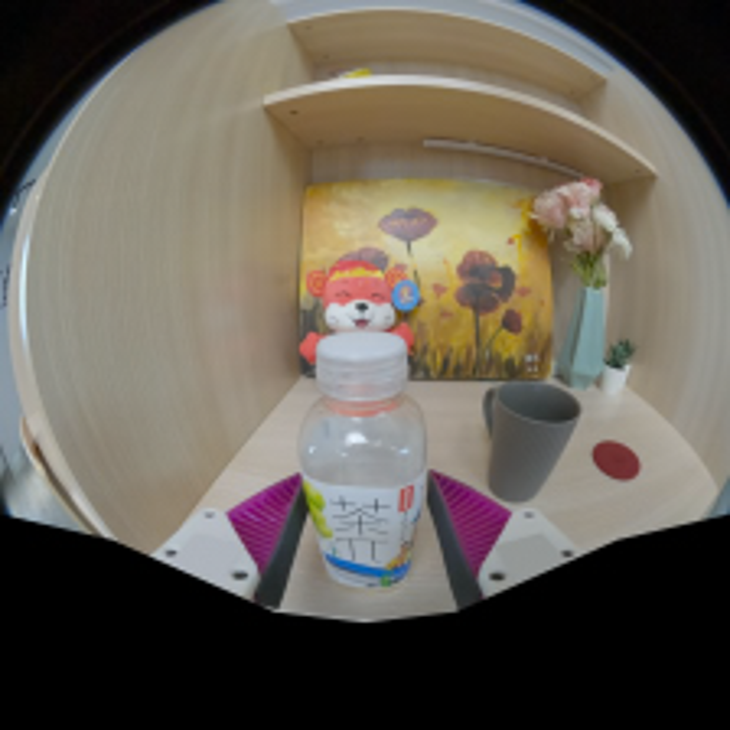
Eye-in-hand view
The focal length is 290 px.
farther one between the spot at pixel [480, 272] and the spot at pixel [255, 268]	The spot at pixel [480, 272].
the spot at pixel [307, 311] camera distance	0.537 meters.
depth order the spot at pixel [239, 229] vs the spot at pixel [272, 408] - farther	The spot at pixel [272, 408].
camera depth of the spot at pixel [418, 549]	0.200 meters.
